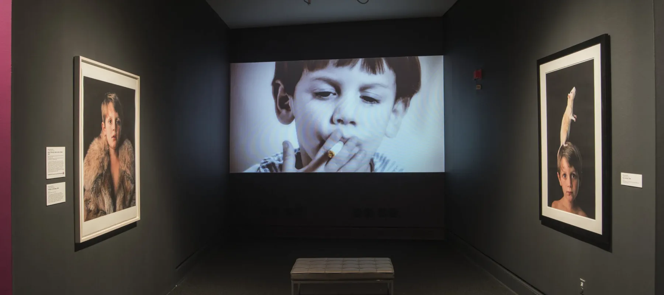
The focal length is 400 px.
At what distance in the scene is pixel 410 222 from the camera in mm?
5562

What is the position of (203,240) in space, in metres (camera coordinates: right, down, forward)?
(-1.47, 1.06, 4.59)

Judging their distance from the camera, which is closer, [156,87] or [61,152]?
[61,152]

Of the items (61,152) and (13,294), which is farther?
(61,152)

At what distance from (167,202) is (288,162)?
223 cm

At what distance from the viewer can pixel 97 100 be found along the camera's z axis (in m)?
2.49

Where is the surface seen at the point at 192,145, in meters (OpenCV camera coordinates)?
(-1.48, -0.02, 4.25)

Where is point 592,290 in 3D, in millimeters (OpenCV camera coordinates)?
(1640, 901, 2525)

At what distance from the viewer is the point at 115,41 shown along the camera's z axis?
276cm

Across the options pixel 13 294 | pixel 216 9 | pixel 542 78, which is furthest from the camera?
pixel 216 9

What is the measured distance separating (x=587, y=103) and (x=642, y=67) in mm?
440

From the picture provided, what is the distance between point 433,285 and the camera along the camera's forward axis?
3768 millimetres

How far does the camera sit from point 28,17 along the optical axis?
77.0 inches

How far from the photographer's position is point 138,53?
309 centimetres

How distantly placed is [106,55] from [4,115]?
3.18 ft

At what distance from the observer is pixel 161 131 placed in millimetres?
3467

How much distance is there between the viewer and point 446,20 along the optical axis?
5.39 m

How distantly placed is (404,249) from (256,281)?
202 centimetres

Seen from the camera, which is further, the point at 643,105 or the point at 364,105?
the point at 364,105

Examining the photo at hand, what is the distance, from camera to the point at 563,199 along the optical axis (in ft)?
9.02

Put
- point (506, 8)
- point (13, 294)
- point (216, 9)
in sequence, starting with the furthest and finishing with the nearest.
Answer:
point (216, 9)
point (506, 8)
point (13, 294)

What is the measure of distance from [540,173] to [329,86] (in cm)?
319

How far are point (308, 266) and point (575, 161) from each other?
6.61 feet
